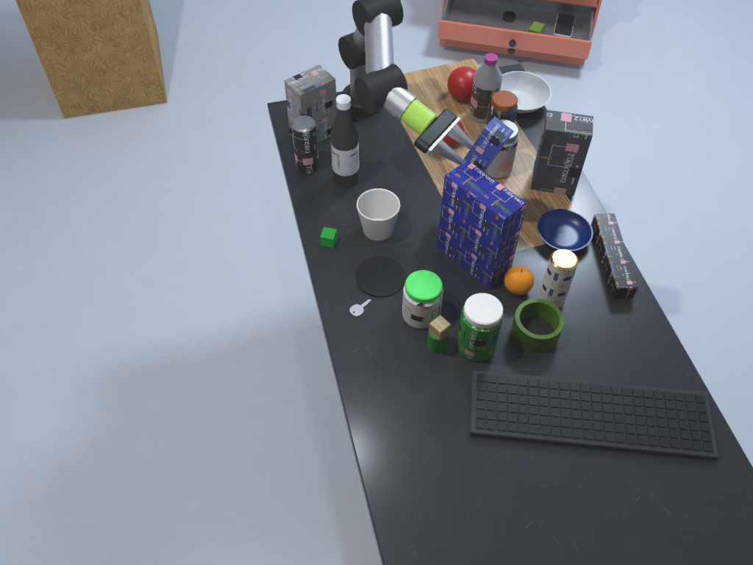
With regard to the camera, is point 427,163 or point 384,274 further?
point 427,163

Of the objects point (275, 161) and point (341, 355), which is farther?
point (275, 161)

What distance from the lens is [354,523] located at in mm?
1944

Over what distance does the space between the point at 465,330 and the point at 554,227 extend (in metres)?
0.398

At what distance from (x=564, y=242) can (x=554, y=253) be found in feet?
0.649

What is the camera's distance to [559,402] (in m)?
1.398

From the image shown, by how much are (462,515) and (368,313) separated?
44.0 centimetres

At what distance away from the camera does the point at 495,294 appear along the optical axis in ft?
5.119

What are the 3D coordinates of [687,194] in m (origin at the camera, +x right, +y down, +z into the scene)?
(1.070, -0.302, 2.637)

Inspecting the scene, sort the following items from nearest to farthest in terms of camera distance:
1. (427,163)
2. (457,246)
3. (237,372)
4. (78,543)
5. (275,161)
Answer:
(457,246), (427,163), (78,543), (237,372), (275,161)

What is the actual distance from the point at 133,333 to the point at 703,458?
1604mm

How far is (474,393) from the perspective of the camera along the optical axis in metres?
1.409

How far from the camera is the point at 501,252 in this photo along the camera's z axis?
1.487m

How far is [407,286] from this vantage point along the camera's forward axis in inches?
56.89

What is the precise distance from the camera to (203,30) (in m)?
3.170

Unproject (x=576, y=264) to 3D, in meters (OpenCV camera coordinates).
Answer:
(0.376, -0.034, 1.441)

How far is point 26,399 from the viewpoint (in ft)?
7.037
